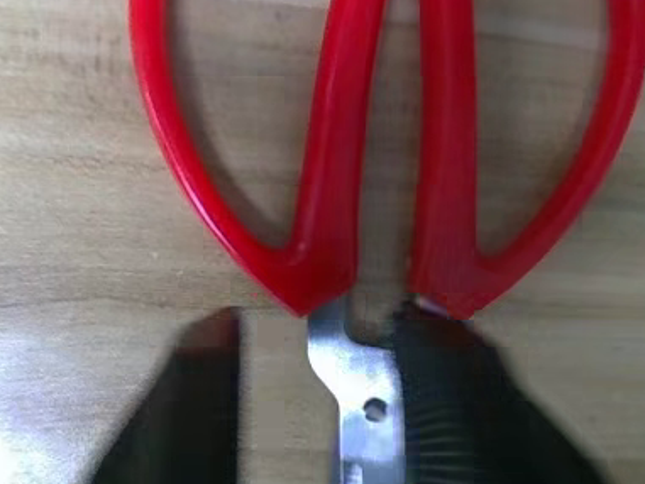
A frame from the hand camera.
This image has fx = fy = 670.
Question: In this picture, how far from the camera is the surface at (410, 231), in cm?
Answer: ~13.0 cm.

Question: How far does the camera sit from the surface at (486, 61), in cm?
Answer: ~13.2 cm.

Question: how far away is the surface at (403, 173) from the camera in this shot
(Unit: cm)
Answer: ~12.9 cm.

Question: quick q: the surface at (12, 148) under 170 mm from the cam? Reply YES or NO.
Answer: YES.

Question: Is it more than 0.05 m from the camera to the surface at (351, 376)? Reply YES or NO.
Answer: YES.

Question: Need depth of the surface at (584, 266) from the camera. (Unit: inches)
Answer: ~5.6 in.

